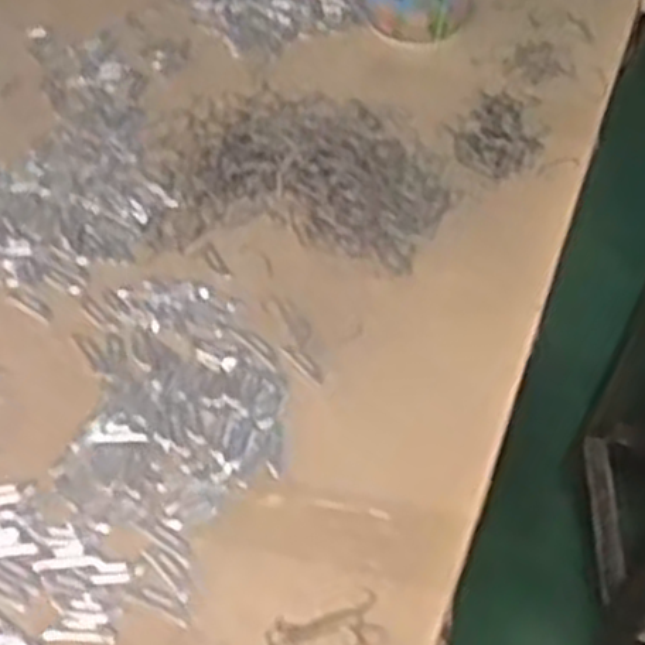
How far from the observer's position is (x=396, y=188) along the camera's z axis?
0.759 m

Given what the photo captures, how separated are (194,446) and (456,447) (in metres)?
0.150

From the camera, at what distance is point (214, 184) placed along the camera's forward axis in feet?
2.476

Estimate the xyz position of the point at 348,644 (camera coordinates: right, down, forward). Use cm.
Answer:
(1.3, 15.7, 55.0)

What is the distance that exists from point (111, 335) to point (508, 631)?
88.0cm

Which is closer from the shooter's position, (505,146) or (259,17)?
(505,146)

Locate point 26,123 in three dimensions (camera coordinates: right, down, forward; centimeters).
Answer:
(-21.7, -14.6, 79.3)

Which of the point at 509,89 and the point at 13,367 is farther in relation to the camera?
the point at 509,89

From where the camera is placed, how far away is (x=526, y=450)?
1541mm

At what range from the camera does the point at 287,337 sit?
67.7 centimetres

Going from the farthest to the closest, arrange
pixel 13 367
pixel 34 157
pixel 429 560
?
pixel 34 157 > pixel 13 367 > pixel 429 560

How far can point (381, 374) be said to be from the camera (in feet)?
2.183

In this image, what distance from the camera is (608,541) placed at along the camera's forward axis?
4.249 feet

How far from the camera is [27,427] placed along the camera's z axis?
0.622 m

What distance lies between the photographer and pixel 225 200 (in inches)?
29.46

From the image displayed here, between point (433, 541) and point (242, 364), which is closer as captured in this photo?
point (433, 541)

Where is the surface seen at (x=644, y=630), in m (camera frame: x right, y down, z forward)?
(0.360, 0.342, 1.253)

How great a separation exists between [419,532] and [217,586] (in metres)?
0.111

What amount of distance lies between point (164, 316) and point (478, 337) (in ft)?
0.646

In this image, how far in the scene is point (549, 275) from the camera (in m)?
0.728

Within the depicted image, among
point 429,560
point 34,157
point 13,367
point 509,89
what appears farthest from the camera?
point 509,89

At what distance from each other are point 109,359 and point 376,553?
0.649 feet

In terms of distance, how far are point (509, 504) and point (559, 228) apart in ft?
2.626
